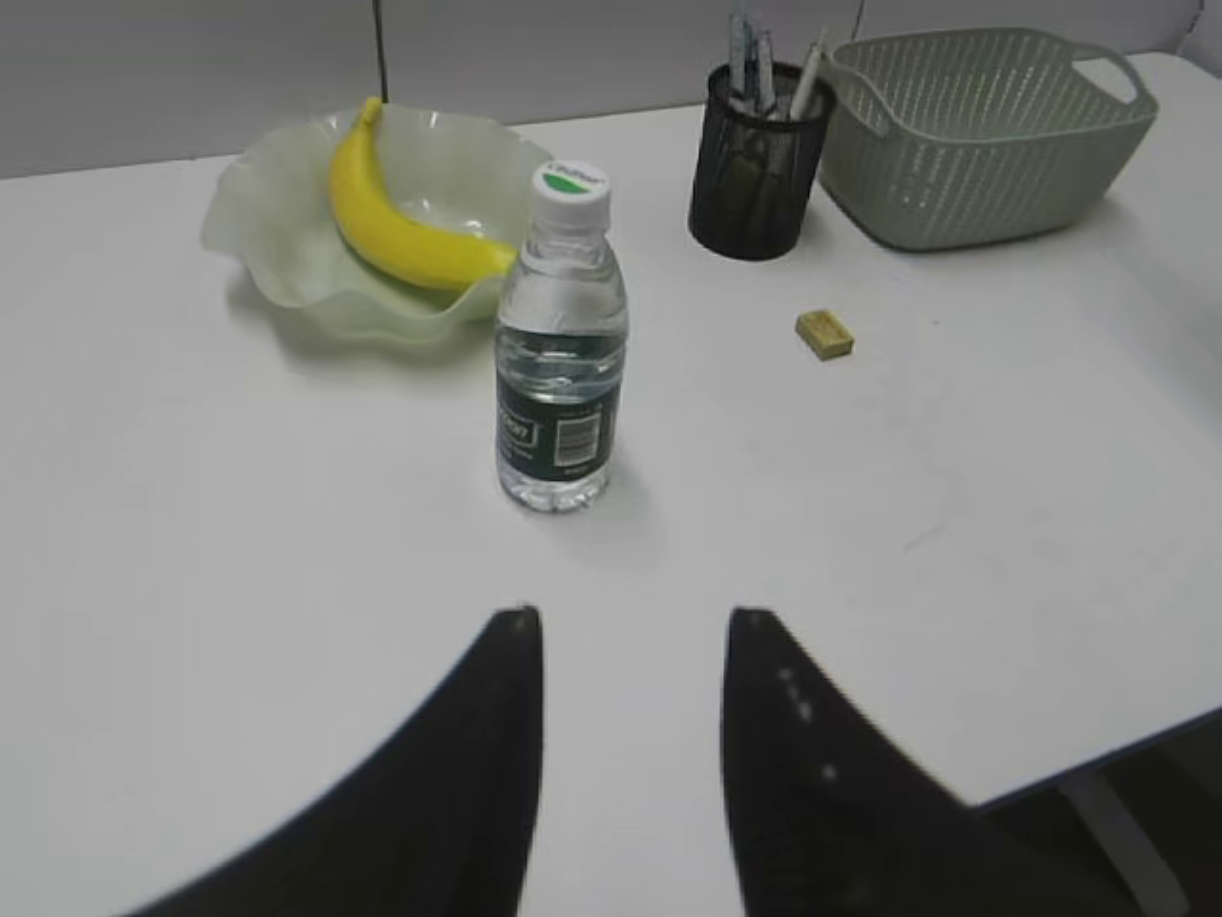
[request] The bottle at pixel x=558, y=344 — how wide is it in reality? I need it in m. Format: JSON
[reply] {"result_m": 0.056}
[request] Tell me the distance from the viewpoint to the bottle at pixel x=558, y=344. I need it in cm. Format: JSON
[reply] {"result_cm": 39.0}
